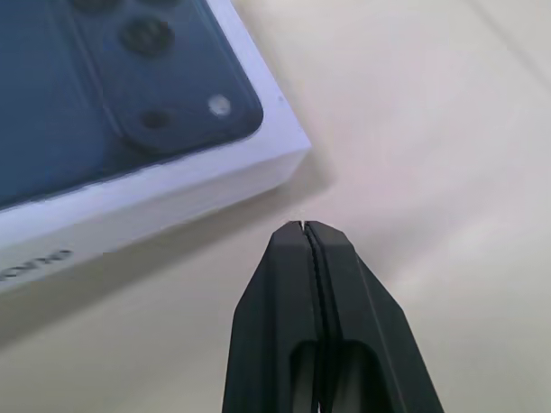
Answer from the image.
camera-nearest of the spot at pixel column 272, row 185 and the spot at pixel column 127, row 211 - the spot at pixel column 127, row 211
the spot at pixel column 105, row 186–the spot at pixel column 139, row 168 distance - 0.4 in
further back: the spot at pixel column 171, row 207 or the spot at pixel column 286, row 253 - the spot at pixel column 171, row 207
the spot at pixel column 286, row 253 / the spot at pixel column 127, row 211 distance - 1.8 in
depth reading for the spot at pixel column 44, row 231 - 3.3 in
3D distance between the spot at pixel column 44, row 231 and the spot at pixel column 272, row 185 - 2.7 in
